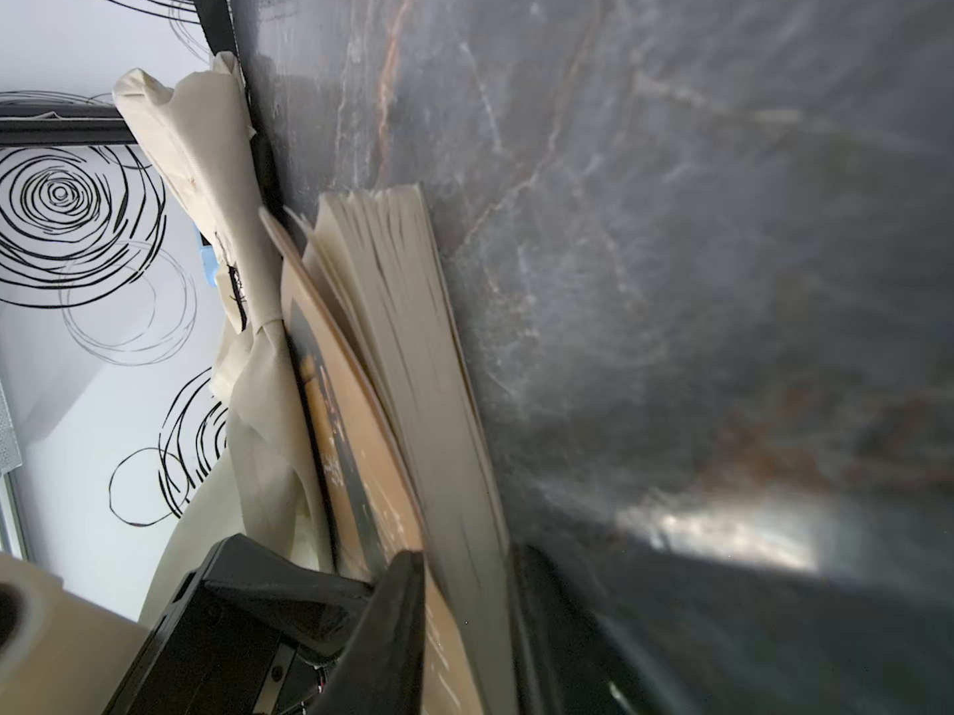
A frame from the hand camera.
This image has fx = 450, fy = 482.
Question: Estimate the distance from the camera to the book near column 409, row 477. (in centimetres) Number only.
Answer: 10.1

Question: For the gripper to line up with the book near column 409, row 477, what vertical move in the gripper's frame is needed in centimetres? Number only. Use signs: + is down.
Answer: -1.2

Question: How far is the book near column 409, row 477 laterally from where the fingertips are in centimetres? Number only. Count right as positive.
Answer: -1.3

